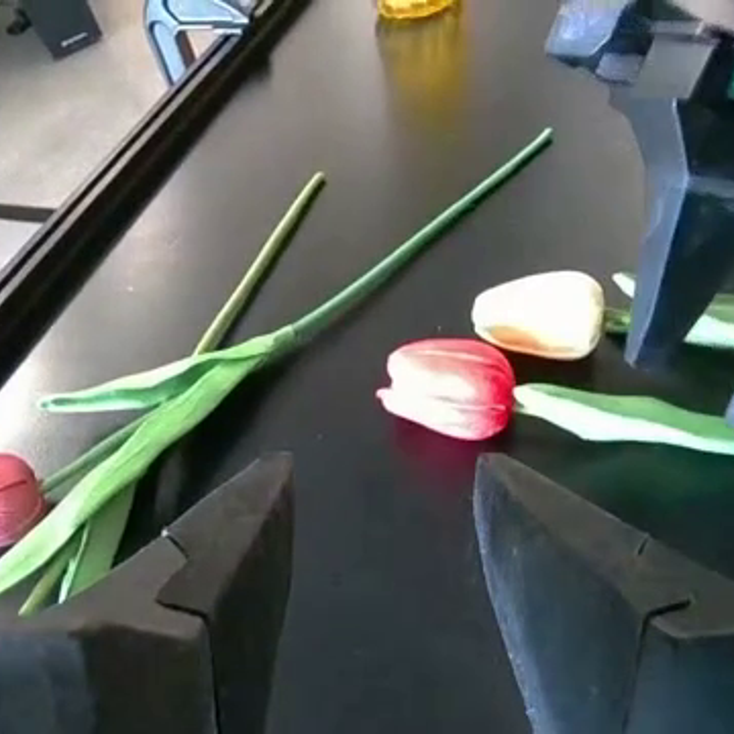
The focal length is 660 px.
Query: Which way in the frame, right or left, does the red tulip at (447, 394) need to be nudged to align with the gripper?
A: right
B: left
Result: B
Query: In this image, would the green leaf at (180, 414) be right or left of the cream tulip at (539, 315)?
A: right
B: left
Result: B
